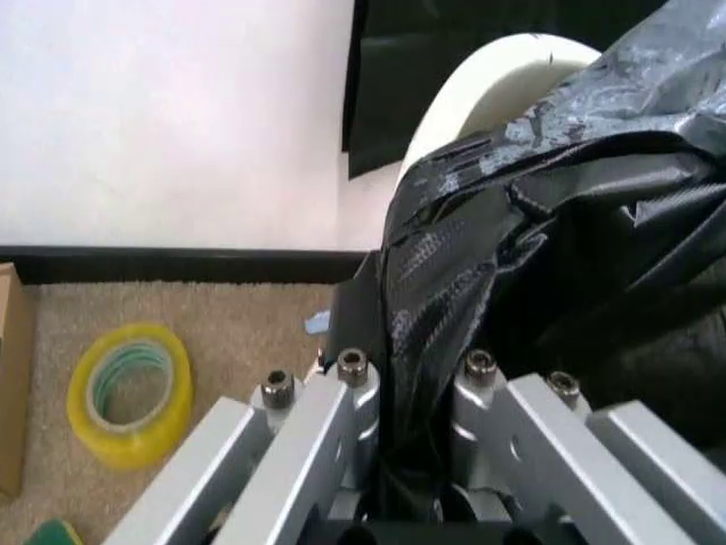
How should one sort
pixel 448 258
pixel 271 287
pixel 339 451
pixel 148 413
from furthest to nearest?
1. pixel 271 287
2. pixel 148 413
3. pixel 448 258
4. pixel 339 451

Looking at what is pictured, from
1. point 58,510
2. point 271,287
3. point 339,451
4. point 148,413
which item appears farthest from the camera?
point 271,287

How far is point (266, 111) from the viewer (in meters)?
0.401

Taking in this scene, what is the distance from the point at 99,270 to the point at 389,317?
0.534m

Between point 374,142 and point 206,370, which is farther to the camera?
point 206,370

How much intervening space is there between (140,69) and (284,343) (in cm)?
30.1

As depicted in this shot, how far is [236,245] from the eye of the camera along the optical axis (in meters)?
0.519

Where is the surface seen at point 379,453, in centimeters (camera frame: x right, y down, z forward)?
(0.5, 3.7, 10.0)

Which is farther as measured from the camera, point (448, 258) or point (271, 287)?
point (271, 287)

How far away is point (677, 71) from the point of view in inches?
4.64

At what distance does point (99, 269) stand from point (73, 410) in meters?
0.163

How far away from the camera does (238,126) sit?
0.405m

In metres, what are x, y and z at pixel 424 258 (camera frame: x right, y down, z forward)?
(0.018, -0.003, 0.106)

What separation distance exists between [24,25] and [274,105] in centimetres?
21.3

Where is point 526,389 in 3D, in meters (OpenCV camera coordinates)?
(0.035, 0.018, 0.078)

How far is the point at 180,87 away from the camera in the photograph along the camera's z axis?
1.211 ft

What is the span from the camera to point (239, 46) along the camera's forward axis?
35.4 cm

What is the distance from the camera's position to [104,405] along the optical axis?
0.425 m

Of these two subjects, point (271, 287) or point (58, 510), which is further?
point (271, 287)

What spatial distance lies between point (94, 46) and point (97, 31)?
0.51 inches

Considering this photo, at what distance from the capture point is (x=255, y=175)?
1.475 feet

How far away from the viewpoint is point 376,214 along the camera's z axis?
0.526 metres

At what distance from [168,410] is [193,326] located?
113 millimetres
